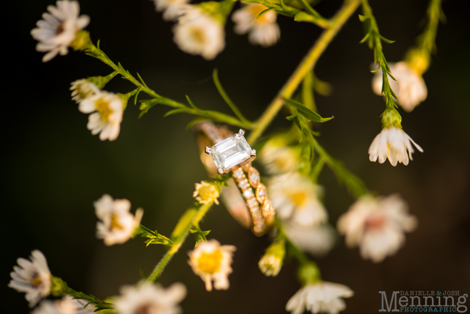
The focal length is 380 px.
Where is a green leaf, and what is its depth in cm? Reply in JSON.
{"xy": [307, 111], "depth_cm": 5.8}
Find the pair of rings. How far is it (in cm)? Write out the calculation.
Pixel: (241, 173)
Opposite edges: (207, 121), (265, 232)
Span in the image = √((265 - 207)² + (232 - 121)²) = 125 px
Physical span ≈ 2.0 cm
Distance from the camera = focal length × physical span / span in the image = 380 × 2.0 / 125 = 6.1 cm
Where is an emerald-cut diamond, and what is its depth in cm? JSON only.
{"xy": [231, 152], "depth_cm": 6.0}
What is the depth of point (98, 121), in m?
0.058
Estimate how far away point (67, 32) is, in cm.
5.5
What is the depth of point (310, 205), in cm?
8.3
